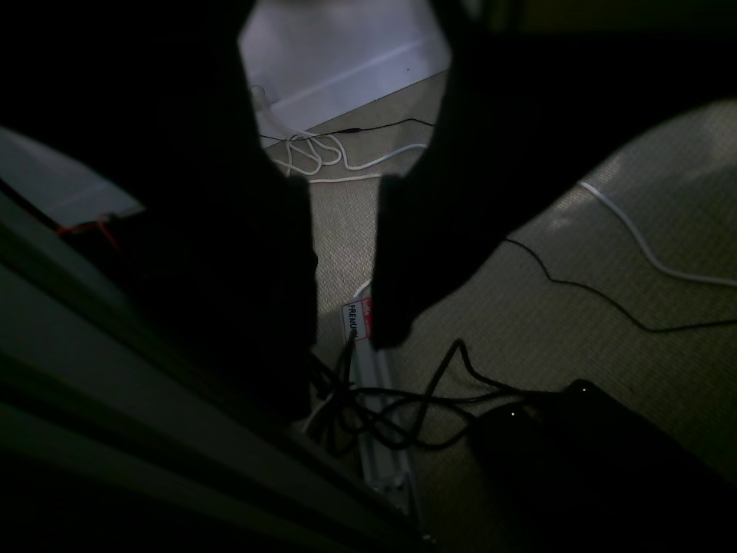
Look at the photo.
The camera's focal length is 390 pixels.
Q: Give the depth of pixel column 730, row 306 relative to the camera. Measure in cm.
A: approx. 61.6 cm
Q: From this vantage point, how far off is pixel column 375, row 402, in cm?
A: approx. 66.8 cm
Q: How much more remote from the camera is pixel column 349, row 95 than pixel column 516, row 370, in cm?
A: approx. 43.7 cm
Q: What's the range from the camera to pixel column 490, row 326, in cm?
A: approx. 70.4 cm
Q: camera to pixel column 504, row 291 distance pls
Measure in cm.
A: approx. 73.5 cm
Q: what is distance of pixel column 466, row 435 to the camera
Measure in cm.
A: approx. 61.4 cm
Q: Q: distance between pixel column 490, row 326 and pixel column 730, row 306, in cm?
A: approx. 31.2 cm
